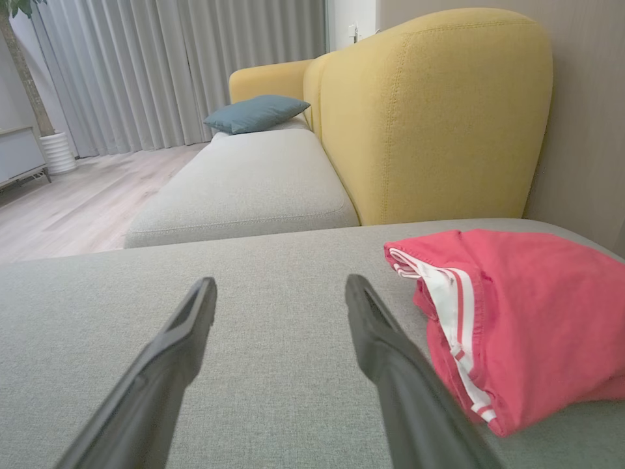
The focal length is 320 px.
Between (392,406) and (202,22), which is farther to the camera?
(202,22)

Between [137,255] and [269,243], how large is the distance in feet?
0.730

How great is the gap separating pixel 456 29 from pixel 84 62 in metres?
4.159

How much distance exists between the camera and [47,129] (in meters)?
2.916

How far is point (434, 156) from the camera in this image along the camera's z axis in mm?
618

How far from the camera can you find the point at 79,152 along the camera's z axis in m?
3.695

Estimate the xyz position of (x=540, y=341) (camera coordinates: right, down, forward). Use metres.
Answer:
(0.157, 0.074, 0.230)

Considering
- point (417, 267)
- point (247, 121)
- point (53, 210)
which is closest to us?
point (417, 267)

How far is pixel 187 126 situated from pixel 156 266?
3704 millimetres

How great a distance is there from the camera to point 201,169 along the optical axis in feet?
3.370

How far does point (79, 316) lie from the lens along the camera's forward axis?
0.353 meters

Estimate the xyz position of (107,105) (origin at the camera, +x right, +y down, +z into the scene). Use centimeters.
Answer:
(-233.6, -148.1, 351.6)

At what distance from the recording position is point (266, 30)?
3400 millimetres

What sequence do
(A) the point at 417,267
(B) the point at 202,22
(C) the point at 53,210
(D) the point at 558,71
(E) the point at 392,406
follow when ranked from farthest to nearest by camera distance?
(B) the point at 202,22 → (C) the point at 53,210 → (D) the point at 558,71 → (A) the point at 417,267 → (E) the point at 392,406

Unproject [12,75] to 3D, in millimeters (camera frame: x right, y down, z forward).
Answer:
(-2791, -1500, 2718)

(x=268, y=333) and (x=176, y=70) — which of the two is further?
(x=176, y=70)

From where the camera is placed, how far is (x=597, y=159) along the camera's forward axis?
0.544 metres

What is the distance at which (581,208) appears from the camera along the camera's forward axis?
57.7cm

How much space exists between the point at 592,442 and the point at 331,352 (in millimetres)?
194

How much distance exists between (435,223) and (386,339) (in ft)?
1.713

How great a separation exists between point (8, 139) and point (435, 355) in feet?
10.848

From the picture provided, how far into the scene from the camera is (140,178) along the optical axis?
2.530m

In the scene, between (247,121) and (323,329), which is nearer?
(323,329)
